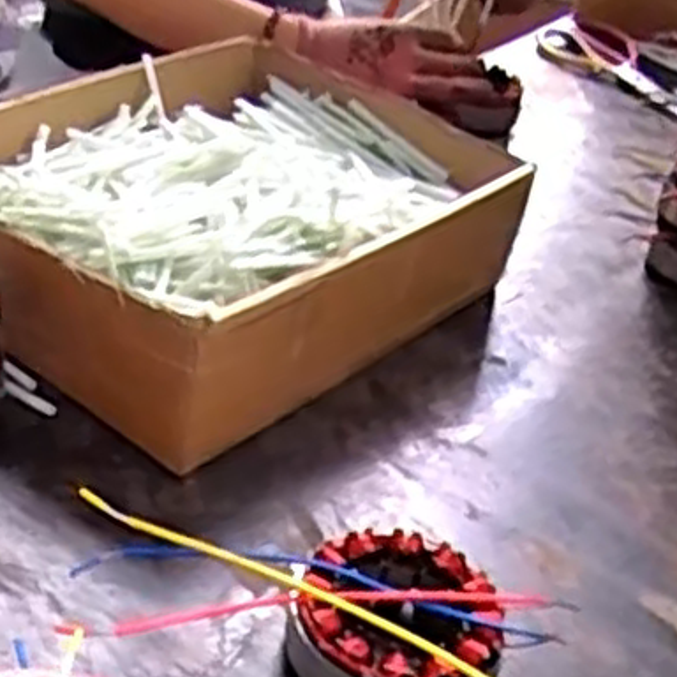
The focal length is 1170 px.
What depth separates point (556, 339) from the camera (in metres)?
0.750

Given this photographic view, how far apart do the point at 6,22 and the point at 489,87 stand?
0.554 metres

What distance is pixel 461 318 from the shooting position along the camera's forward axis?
2.459ft

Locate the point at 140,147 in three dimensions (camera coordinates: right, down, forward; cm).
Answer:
(-11.7, -11.3, 68.5)

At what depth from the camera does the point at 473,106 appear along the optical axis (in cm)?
94.1

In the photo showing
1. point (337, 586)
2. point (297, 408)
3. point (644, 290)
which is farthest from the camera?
point (644, 290)

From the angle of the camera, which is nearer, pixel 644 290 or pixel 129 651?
pixel 129 651

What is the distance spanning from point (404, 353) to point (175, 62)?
10.14 inches

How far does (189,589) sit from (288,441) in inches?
4.71

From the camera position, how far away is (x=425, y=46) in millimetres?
986

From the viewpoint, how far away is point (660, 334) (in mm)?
772

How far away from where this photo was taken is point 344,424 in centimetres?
62.6

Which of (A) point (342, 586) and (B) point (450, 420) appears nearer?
(A) point (342, 586)

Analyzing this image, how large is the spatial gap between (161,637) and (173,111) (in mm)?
387

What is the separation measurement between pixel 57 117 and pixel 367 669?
1.308 feet

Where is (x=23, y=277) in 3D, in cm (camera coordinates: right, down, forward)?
(-15.9, -3.1, 58.1)

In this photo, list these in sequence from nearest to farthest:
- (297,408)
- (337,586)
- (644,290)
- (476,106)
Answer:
(337,586) < (297,408) < (644,290) < (476,106)

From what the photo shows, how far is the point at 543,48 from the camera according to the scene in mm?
1163

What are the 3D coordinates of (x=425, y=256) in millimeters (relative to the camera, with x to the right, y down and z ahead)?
(47, -45, 655)

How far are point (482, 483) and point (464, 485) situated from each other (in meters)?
0.011

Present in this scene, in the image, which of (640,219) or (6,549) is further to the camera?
(640,219)

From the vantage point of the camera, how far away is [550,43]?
3.864ft

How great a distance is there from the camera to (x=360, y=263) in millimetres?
605
